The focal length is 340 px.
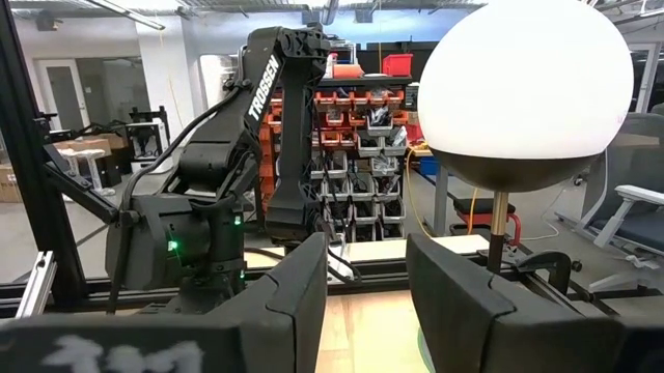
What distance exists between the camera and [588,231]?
1870 millimetres

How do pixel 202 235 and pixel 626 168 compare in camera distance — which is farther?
pixel 626 168

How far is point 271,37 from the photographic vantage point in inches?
16.12

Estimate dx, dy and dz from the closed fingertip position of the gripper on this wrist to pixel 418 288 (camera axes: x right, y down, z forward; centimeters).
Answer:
(1.3, 0.9, -1.7)

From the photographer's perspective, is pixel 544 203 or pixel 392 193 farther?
pixel 544 203

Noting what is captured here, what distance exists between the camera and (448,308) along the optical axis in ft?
0.24

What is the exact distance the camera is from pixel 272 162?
2.40m

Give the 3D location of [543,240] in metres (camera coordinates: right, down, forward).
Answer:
(1.586, 0.401, 2.508)

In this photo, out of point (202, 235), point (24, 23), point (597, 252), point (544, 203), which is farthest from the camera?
point (24, 23)

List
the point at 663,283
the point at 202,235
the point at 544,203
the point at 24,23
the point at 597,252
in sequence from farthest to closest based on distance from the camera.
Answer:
the point at 24,23 → the point at 544,203 → the point at 597,252 → the point at 663,283 → the point at 202,235

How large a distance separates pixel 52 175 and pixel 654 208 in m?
2.48

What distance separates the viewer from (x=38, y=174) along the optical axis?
0.45 metres

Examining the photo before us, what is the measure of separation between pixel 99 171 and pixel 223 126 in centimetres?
470.0

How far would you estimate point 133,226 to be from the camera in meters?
0.26

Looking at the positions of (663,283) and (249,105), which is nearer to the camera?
(249,105)

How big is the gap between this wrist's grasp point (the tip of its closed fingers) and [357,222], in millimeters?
2097

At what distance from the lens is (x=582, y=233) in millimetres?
1927

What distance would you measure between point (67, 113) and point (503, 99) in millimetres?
6002

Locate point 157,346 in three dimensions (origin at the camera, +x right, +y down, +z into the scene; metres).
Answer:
(-0.018, 0.017, 0.035)

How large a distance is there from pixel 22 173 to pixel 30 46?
5753 mm

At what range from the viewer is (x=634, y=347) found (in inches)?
1.35

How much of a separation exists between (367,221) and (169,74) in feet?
14.08

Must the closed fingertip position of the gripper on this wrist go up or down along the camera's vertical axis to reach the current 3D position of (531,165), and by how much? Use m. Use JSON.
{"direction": "up", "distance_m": 0.039}

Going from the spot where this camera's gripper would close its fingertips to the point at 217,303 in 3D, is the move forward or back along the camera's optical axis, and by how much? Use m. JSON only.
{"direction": "forward", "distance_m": 0.190}

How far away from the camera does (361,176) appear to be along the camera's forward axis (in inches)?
86.07

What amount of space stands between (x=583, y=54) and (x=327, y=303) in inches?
17.22

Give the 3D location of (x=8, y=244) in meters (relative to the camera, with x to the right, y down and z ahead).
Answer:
(-2.640, 0.457, 2.696)
